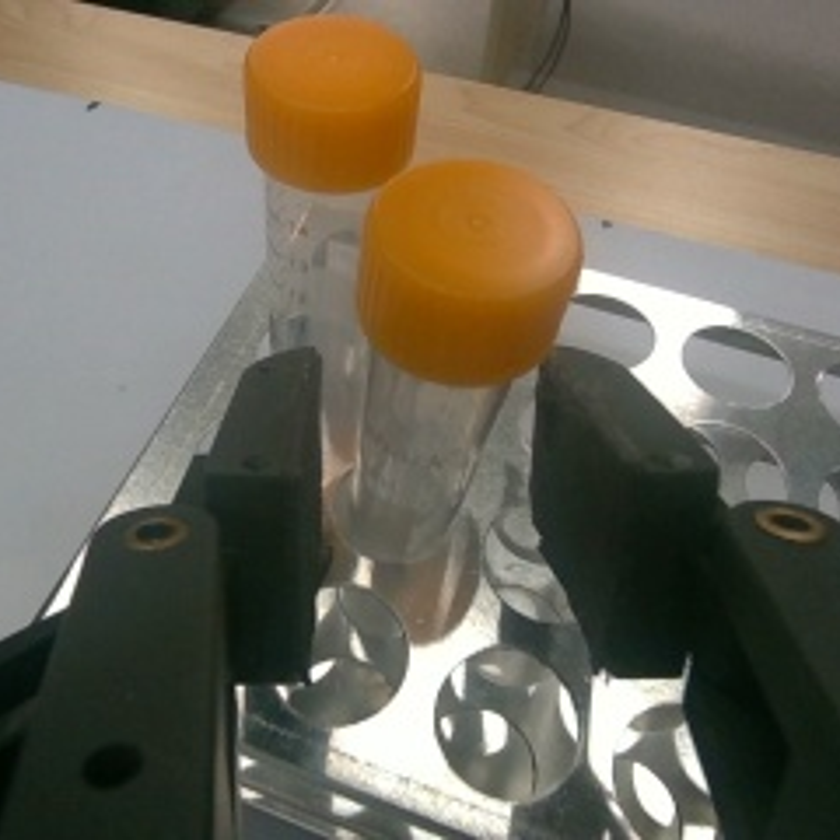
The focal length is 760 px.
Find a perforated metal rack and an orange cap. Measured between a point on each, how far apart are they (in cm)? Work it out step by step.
Perforated metal rack: at (453, 733), depth ≈ 9.6 cm
Orange cap: at (330, 64), depth ≈ 8.7 cm
Offset across the image ≈ 8.1 cm
Depth offset = 9.6 − 8.7 = 0.9 cm
Straight-line distance = √(offset across the image² + depth offset²) = √(8.1² + 0.9²) = 8.1 cm
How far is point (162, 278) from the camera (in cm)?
24.3
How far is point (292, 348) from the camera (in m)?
0.102
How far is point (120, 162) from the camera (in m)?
0.276
